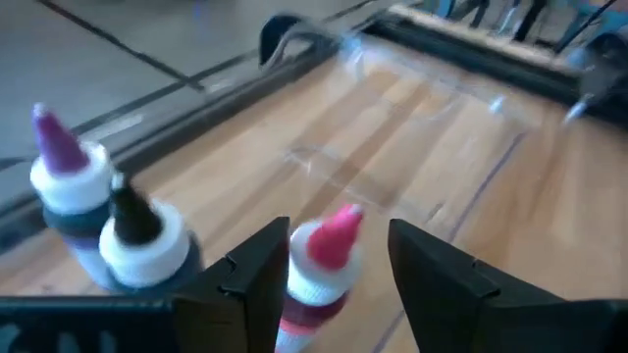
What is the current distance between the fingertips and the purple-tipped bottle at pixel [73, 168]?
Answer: Approx. 10.9 centimeters
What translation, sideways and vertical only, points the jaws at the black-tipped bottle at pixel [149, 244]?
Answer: Left: 6.8 centimeters, down: 0.4 centimeters
